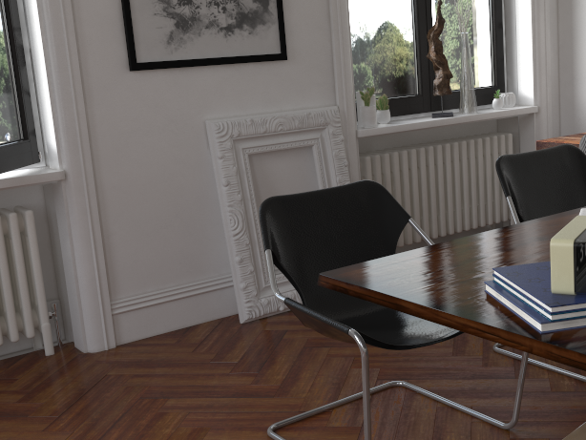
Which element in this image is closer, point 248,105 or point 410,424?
point 410,424

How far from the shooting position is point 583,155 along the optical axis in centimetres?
385

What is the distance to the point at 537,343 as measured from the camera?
171cm

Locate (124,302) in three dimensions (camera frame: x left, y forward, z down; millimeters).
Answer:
(832, 4299, 408)

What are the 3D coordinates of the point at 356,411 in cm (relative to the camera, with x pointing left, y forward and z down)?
(-24, 325, 74)

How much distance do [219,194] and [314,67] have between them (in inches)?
36.6

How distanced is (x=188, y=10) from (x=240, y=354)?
5.64 ft

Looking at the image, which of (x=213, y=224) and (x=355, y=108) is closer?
(x=213, y=224)

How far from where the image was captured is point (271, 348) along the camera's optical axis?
159 inches

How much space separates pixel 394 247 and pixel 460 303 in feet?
3.99

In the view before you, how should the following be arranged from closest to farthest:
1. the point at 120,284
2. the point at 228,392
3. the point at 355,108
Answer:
1. the point at 228,392
2. the point at 120,284
3. the point at 355,108

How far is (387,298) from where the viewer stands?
6.99 ft

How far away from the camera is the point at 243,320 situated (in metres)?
4.47

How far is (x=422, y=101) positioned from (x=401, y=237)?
915mm

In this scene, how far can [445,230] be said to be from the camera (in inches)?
219

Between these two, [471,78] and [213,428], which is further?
[471,78]

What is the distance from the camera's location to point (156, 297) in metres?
4.38

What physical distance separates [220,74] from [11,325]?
1.60 metres

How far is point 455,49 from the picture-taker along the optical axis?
565cm

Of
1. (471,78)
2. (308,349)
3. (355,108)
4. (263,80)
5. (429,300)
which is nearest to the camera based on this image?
(429,300)

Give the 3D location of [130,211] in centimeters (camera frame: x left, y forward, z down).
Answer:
(80, 427, -4)

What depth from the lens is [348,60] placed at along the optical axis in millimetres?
4826

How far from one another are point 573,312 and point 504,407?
152cm
